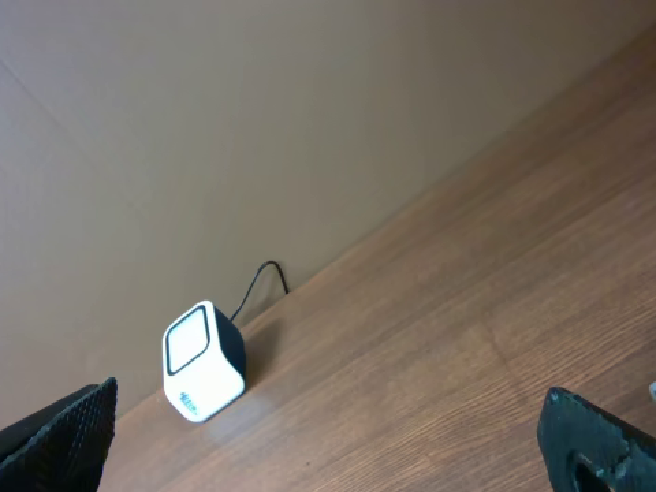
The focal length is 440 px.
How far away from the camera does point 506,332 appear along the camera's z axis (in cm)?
33.3

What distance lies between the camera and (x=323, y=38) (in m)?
0.540

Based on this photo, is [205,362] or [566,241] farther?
[205,362]

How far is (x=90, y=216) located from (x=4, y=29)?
0.780 ft

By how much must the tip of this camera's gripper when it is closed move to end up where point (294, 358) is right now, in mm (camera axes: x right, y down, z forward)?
(-38, 94, 414)

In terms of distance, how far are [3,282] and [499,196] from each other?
0.676 metres

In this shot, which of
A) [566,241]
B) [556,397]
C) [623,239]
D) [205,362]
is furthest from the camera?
[205,362]

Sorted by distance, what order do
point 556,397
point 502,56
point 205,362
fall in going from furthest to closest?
point 502,56 → point 205,362 → point 556,397

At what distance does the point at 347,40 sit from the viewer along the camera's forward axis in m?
0.542

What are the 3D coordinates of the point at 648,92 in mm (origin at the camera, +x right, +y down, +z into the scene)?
(327, -157, 448)

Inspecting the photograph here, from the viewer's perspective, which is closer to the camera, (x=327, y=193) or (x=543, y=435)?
(x=543, y=435)

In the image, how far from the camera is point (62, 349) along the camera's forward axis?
67.7cm

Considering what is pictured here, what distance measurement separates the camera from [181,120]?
0.563 meters

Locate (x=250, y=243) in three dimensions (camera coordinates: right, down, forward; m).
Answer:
(-0.110, -0.003, 0.635)

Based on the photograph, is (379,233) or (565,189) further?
(379,233)

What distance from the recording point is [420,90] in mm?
571

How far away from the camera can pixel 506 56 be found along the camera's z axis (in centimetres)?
56.3

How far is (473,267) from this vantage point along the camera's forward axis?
16.51 inches

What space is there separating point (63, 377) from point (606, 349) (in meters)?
0.741

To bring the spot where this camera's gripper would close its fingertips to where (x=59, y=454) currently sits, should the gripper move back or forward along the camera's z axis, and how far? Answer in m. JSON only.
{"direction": "back", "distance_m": 0.019}

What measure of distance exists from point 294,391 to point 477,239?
24.3 centimetres

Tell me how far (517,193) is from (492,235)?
65 millimetres

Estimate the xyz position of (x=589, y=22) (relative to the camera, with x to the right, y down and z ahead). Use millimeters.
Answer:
(330, -282, 554)

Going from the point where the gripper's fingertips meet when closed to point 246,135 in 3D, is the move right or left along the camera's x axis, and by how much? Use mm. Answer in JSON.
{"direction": "left", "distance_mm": 105}

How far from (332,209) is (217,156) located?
0.561 ft

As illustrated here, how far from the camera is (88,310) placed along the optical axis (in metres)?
0.656

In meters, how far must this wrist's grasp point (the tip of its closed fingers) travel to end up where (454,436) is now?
0.236
